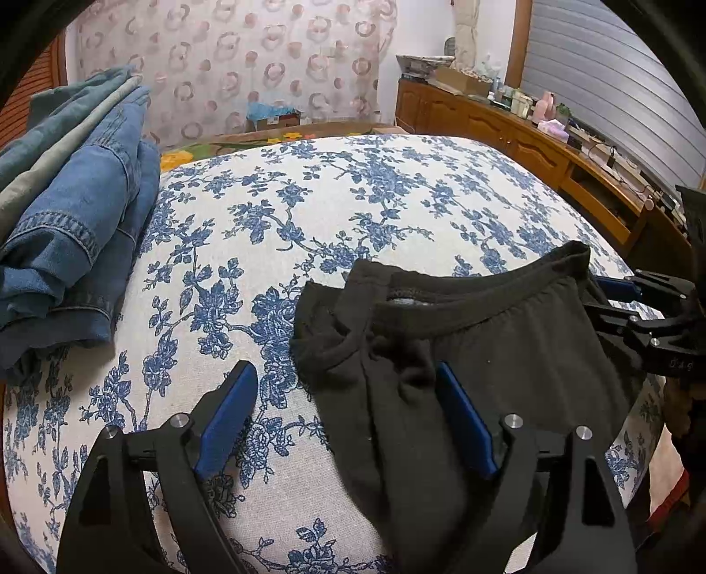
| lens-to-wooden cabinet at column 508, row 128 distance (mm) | 1052 |
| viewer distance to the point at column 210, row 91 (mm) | 1263 |
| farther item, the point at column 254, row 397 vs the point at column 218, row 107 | point at column 218, row 107 |
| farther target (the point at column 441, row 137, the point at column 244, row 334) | point at column 441, row 137 |
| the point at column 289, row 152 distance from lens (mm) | 284 |
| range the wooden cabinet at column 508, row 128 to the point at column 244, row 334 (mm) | 1584 |
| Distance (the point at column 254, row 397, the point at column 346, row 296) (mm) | 69 |
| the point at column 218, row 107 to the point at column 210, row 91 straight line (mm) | 148 |
